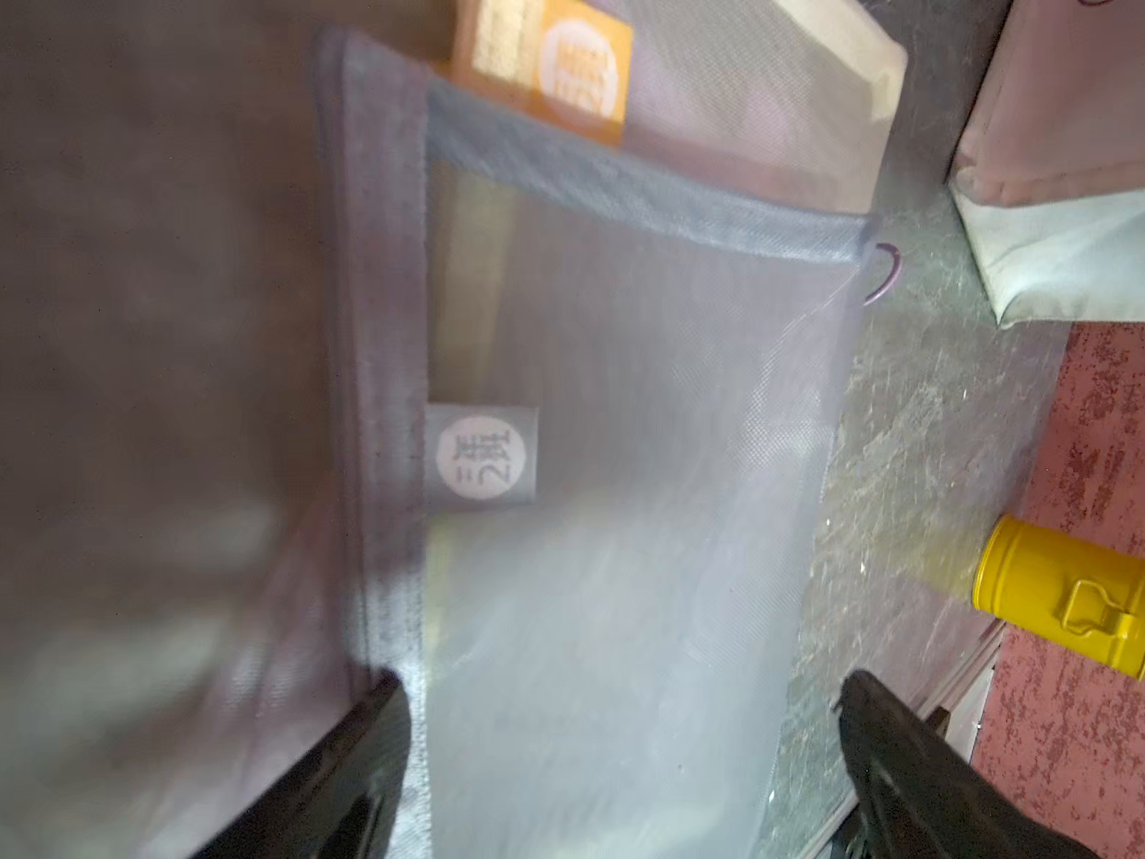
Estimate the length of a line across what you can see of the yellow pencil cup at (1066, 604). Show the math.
Physical span ≈ 8.3 cm
Endpoints: (1054, 641), (1087, 542)
Apparent span = sqrt((1087 - 1054)^2 + (641 - 542)^2) = 104 px
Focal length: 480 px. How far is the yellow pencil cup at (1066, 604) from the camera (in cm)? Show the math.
Depth = focal length * physical span / apparent span = 480 * 8.3 / 104 = 38.3 cm
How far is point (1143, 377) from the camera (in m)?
0.49
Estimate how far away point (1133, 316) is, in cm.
28.0
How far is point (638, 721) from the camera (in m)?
0.15
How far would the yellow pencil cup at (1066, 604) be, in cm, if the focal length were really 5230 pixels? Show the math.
Depth = focal length * physical span / apparent span = 5230 * 8.3 / 104 = 417.4 cm
